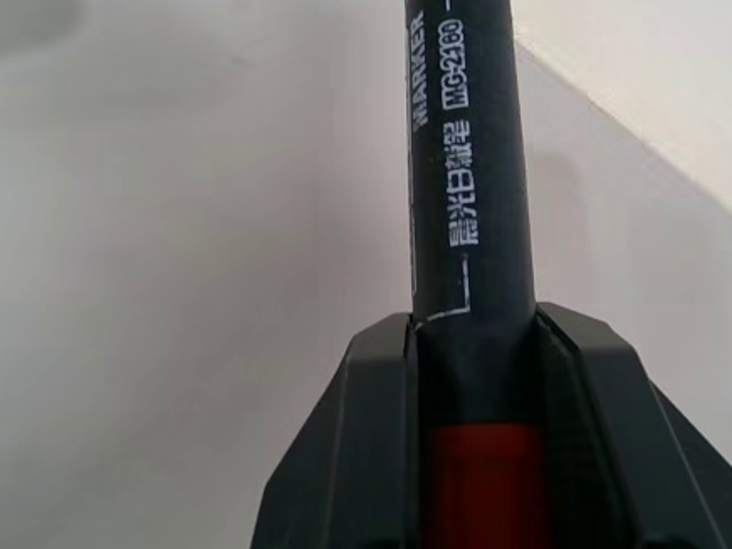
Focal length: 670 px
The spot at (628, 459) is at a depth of 5.9 centimeters.
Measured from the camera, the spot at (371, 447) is 6.4 centimeters away.
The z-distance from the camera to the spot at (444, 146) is 9.2 centimeters.
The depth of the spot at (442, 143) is 9.3 centimeters.
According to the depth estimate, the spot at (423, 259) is 9.1 centimeters from the camera.
